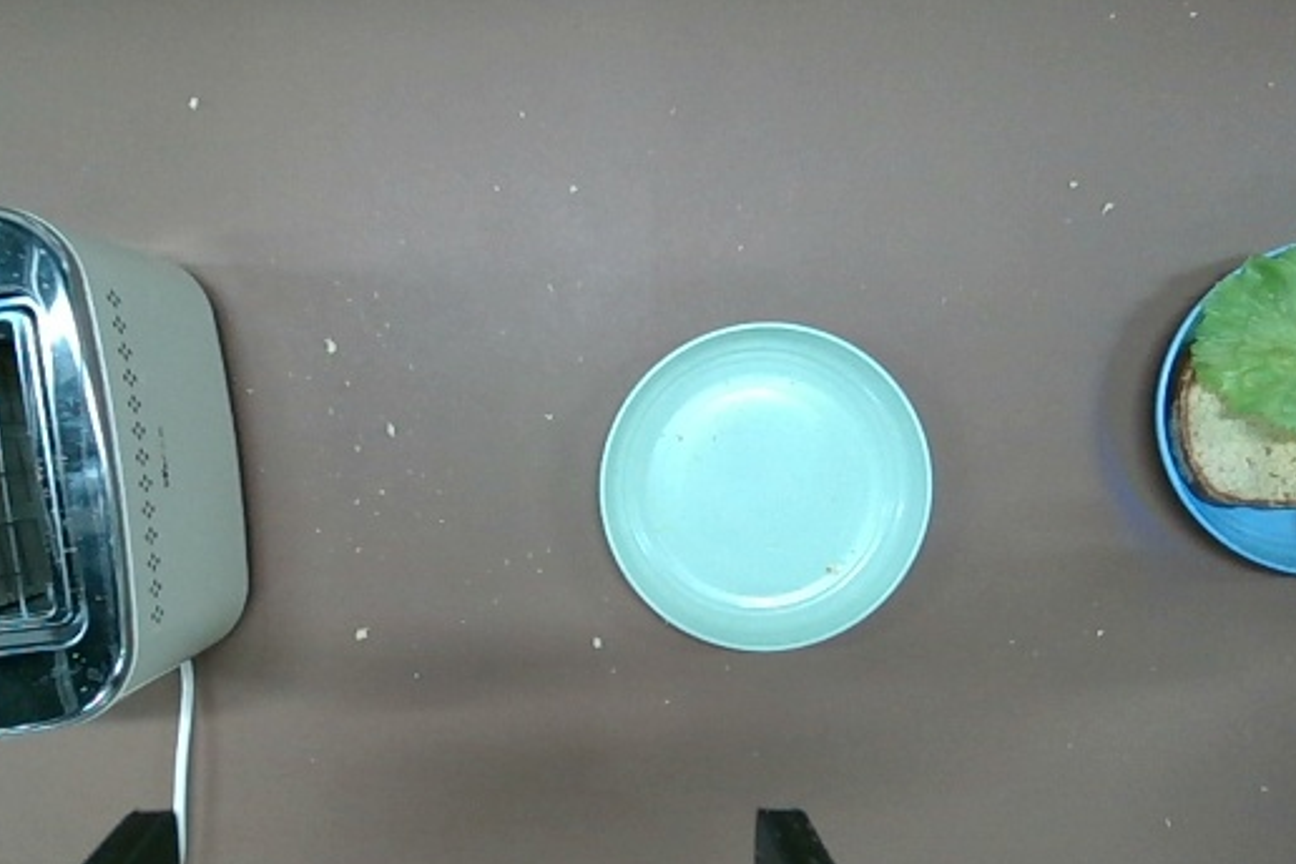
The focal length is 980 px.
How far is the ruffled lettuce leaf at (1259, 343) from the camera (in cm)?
56.6
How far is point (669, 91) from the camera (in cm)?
59.6
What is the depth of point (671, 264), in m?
0.60
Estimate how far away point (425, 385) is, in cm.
61.5
